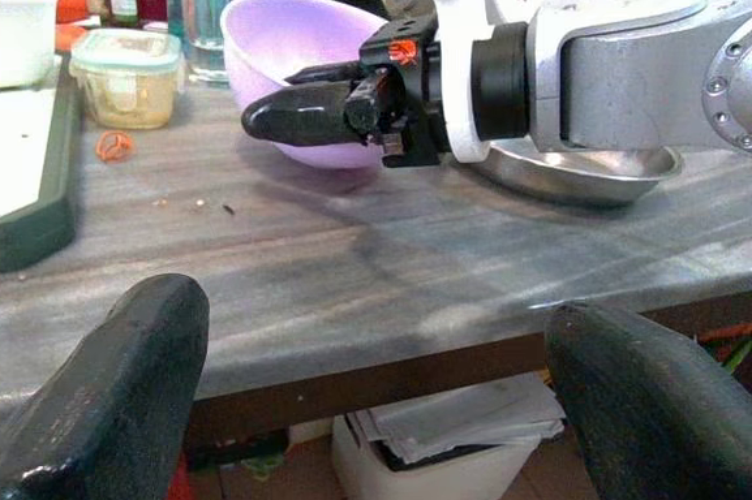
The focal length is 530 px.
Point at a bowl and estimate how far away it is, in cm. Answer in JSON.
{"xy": [588, 177], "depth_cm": 30.0}
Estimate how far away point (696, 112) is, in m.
0.185
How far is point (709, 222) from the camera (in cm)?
30.4
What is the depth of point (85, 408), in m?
0.060
